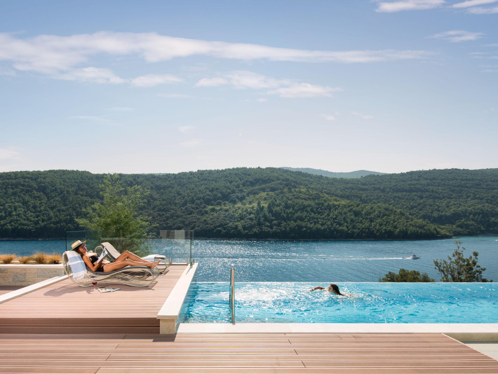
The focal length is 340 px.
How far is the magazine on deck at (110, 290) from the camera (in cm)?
556.2
